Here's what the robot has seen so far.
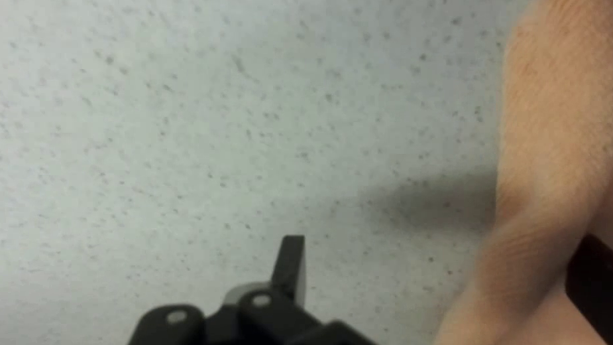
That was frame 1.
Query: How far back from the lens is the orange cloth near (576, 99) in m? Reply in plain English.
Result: The distance from the camera to the orange cloth near (576, 99) is 0.137 metres.
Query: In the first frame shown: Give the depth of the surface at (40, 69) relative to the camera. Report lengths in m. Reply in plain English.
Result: The distance from the camera to the surface at (40, 69) is 0.195 metres.
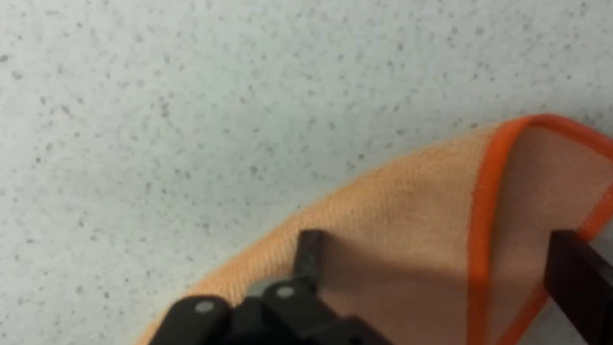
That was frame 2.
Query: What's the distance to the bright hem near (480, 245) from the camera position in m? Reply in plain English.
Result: Seen from the camera, the bright hem near (480, 245) lies at a depth of 0.154 metres.
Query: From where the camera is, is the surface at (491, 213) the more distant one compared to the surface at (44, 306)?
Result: no
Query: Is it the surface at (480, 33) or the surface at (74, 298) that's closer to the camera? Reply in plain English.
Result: Comparing how far the surface at (480, 33) and the surface at (74, 298) are from the camera, the nearer is the surface at (480, 33).
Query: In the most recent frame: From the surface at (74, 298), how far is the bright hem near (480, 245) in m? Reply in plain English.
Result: distance from the surface at (74, 298) to the bright hem near (480, 245) is roughly 0.147 metres
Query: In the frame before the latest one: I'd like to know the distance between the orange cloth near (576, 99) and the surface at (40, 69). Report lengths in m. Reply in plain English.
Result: The distance separating the orange cloth near (576, 99) and the surface at (40, 69) is roughly 0.189 metres.
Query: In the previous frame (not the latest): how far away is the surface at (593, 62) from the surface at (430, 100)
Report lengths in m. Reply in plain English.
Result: The real-world distance between the surface at (430, 100) and the surface at (593, 62) is approximately 0.051 metres.
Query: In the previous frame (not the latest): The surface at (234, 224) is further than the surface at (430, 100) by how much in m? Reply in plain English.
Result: The camera's distance to the surface at (234, 224) is greater than its distance to the surface at (430, 100) by 0.054 metres.
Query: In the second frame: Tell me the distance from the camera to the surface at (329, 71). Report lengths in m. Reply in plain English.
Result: The camera sees the surface at (329, 71) at a depth of 0.149 metres.
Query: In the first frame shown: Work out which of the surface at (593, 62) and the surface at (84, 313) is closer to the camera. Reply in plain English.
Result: Between the surface at (593, 62) and the surface at (84, 313), the one closer to the camera is the surface at (593, 62).
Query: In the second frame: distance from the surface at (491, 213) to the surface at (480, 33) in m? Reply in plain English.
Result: From the surface at (491, 213) to the surface at (480, 33) it is 0.055 metres.
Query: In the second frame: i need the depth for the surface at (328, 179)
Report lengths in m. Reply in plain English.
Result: The z-distance from the camera to the surface at (328, 179) is 0.161 metres.
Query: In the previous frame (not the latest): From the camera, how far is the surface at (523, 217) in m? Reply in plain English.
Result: The surface at (523, 217) appears at a camera distance of 0.155 metres.
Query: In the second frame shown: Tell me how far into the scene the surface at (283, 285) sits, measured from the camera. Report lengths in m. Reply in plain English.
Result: The camera is separated from the surface at (283, 285) by 0.120 metres.
